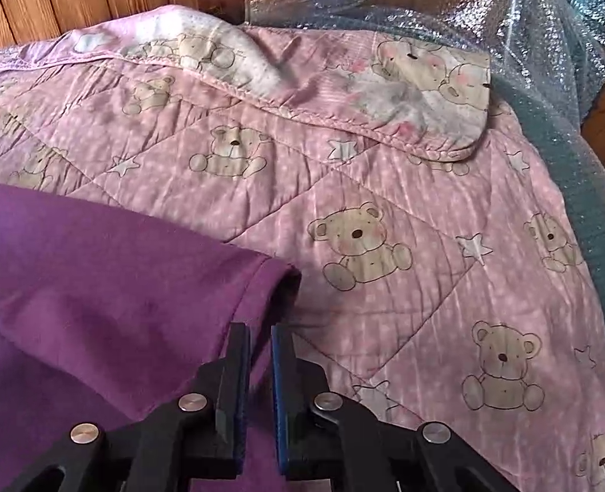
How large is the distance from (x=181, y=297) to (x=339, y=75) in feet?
0.823

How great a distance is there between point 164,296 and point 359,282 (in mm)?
111

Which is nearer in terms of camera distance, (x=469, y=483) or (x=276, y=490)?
(x=469, y=483)

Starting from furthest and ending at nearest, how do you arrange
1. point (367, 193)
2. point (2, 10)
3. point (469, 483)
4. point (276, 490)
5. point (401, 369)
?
point (2, 10) > point (367, 193) > point (401, 369) > point (276, 490) > point (469, 483)

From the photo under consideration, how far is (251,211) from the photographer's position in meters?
0.223

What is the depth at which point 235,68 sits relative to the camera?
29.0 centimetres

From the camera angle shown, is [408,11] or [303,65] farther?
[408,11]

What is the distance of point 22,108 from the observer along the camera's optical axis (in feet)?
0.920

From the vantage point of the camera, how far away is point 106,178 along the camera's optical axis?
231mm

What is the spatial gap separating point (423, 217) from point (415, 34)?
1.074 feet

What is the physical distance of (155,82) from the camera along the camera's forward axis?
0.986 ft

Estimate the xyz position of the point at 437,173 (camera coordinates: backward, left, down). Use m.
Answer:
(-0.258, -0.107, -0.056)

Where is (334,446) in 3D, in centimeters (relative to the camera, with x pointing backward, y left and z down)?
(-6.7, -0.8, 4.3)

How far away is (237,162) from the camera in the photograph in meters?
0.246

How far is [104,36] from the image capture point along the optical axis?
13.24 inches

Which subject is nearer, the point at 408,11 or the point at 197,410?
the point at 197,410

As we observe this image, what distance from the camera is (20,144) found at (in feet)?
0.815

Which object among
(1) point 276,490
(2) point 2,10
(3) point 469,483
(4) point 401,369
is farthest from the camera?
(2) point 2,10

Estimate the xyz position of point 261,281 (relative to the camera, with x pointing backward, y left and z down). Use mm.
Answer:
(-185, 22, 19)

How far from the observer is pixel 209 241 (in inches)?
8.01

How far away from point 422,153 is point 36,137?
352 mm

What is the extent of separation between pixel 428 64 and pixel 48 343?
412mm

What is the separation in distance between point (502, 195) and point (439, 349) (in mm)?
146
